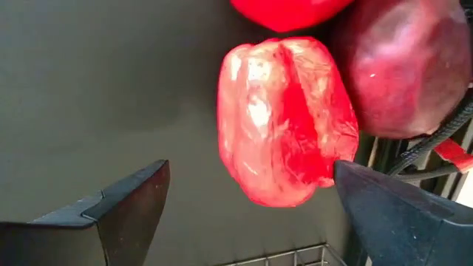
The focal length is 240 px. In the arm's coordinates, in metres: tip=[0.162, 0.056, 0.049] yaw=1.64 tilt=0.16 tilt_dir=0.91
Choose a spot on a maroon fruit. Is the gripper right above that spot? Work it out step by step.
Maroon fruit: at (414, 66)
Spot straight below the gripper: (256, 164)
Error right in the image ≈ 0.084 m
Error up in the image ≈ 0.041 m
Image right, in the arm's axes = (cos(yaw), sin(yaw)) = (cos(1.64), sin(1.64)) = (-0.069, 0.998)
Image up, in the arm's axes = (-sin(yaw), cos(yaw)) = (-0.998, -0.069)
Move = error right × image right + error up × image up = 0.084 × (-0.069, 0.998) + 0.041 × (-0.998, -0.069) = (-0.047, 0.081) m
Target = tip + move = (0.162, 0.056) + (-0.047, 0.081) = (0.115, 0.137) m
Distance to move = √((-0.047)² + 0.081²) = 0.094 m
Lined up (within 0.02 m)? 0.094 ≥ 0.02, so no
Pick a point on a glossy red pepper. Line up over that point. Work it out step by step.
Glossy red pepper: at (284, 121)
Spot straight below the gripper: (256, 164)
Error right in the image ≈ 0.013 m
Error up in the image ≈ 0.020 m
Image right, in the arm's axes = (cos(yaw), sin(yaw)) = (cos(1.64), sin(1.64)) = (-0.069, 0.998)
Image up, in the arm's axes = (-sin(yaw), cos(yaw)) = (-0.998, -0.069)
Move = error right × image right + error up × image up = 0.013 × (-0.069, 0.998) + 0.020 × (-0.998, -0.069) = (-0.021, 0.012) m
Target = tip + move = (0.162, 0.056) + (-0.021, 0.012) = (0.141, 0.068) m
Distance to move = √((-0.021)² + 0.012²) = 0.024 m
Lined up to begin with (within 0.02 m)? 0.024 ≥ 0.02, so no
